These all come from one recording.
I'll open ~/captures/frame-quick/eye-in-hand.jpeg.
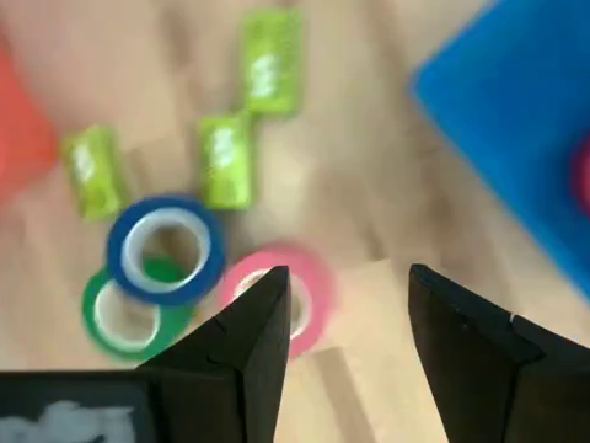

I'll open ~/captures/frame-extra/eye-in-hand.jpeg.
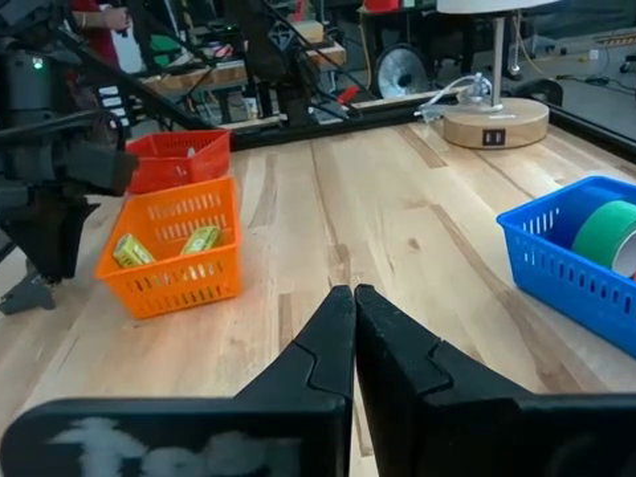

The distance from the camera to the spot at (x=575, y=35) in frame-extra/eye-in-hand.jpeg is 4042 millimeters.
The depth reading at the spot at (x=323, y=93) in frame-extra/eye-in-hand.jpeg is 733 millimeters.
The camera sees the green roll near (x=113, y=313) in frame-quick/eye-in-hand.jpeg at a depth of 257 millimeters.
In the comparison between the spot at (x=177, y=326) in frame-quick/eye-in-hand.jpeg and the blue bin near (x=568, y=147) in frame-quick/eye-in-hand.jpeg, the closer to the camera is the blue bin near (x=568, y=147) in frame-quick/eye-in-hand.jpeg.
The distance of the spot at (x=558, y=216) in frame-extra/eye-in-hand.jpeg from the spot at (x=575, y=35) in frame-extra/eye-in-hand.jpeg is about 4759 millimeters.
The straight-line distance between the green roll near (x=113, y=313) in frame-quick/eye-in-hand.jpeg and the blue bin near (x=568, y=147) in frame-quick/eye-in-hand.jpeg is 279 millimeters.
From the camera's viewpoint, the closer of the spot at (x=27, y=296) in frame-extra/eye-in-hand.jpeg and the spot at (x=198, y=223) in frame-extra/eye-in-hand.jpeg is the spot at (x=27, y=296) in frame-extra/eye-in-hand.jpeg.
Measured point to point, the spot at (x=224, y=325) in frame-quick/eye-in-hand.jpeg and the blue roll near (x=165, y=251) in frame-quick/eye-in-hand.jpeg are 199 millimeters apart.
